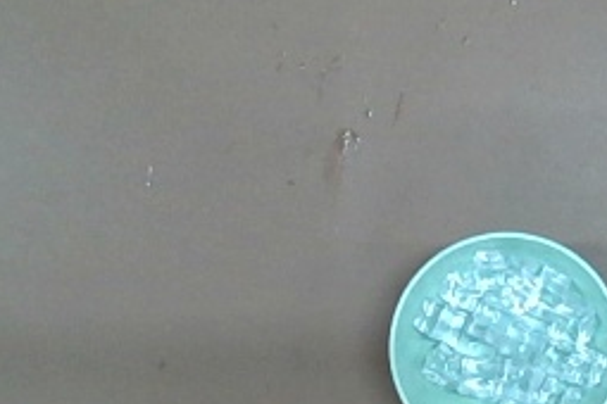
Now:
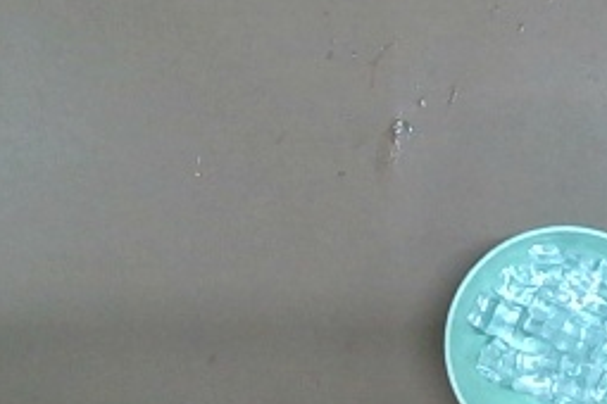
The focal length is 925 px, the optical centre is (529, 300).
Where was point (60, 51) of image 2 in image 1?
[11, 62]
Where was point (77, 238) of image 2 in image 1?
[27, 247]
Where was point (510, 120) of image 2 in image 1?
[455, 130]
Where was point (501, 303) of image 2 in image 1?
[445, 308]
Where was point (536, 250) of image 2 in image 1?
[480, 257]
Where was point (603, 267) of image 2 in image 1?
[545, 273]
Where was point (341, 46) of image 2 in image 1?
[289, 58]
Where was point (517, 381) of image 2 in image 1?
[462, 384]
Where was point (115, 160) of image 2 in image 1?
[66, 169]
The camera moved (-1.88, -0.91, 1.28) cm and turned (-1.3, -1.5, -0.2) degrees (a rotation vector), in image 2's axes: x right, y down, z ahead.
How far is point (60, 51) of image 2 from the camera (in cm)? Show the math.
Same point in image 1: (11, 62)
Lens distortion: small
Without the rotation = (11, 62) rotated by (1.3, 1.5, 0.2) degrees = (40, 41)
Shift in x = 40 − 60 = -20 px
Pixels from centre = 40 − 529 = -489 px
Depth = (focal length × move right − pixels from centre × move ahead) / shift = (925 × (-1.88) − (-489) × 1.28) / (-20) = (-1739 − (-625.92)) / (-20) = -1113.08 / (-20) = 55.7 cm
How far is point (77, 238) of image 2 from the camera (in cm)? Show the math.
Same point in image 1: (27, 247)
Lens distortion: small
Without the rotation = (27, 247) rotated by (1.3, 1.5, 0.2) degrees = (57, 225)
Shift in x = 57 − 77 = -20 px
Pixels from centre = 57 − 529 = -472 px
Depth = (focal length × move right − pixels from centre × move ahead) / shift = (925 × (-1.88) − (-472) × 1.28) / (-20) = (-1739 − (-604.16)) / (-20) = -1134.84 / (-20) = 56.7 cm
